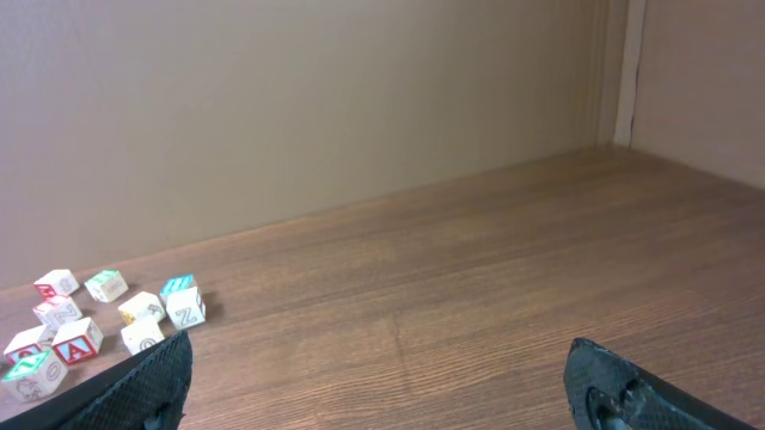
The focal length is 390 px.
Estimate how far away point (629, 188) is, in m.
0.534
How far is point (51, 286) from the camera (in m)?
0.511
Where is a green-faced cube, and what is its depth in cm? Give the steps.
Pixel: (108, 286)
Edges: (99, 274), (115, 299)
Size in pixels = √((115 - 99)² + (299 - 274)²) = 30 px
True size ≈ 3.8 cm
Depth = focal length · true size / size in pixels = 390 · 3.8 / 30 = 49.4 cm
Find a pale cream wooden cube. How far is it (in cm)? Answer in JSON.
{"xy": [32, 341], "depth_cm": 39.7}
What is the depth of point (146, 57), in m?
0.504
